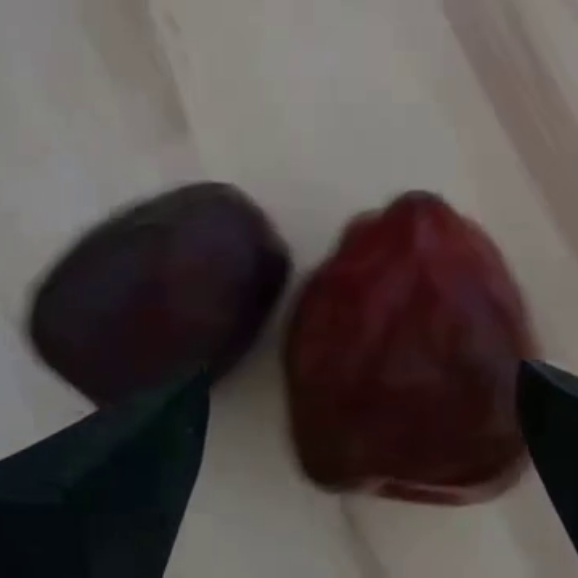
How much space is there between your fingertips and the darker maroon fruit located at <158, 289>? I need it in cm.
6 centimeters

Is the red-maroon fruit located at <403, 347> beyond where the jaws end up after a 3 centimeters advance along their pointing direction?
no

